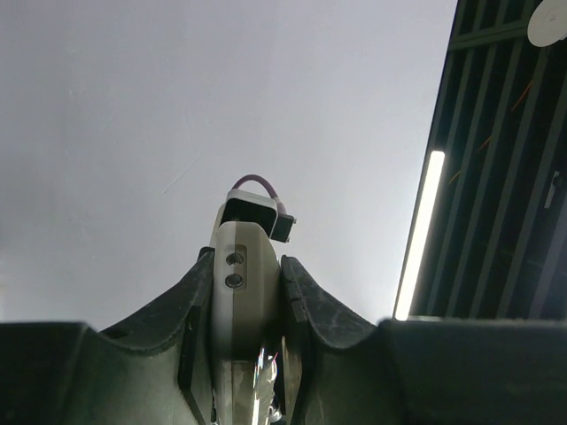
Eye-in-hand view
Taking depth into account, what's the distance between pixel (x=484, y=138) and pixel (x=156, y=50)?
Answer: 221.7 cm
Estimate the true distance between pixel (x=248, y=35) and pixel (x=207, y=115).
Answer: 16.9 cm
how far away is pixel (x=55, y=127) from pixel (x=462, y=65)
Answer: 256.3 cm
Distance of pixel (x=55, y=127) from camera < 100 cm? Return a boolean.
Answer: true
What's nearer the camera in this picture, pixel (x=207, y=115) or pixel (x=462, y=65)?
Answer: pixel (x=207, y=115)
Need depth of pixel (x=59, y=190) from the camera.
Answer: 67.5 cm
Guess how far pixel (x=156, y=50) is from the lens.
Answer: 67.3 cm
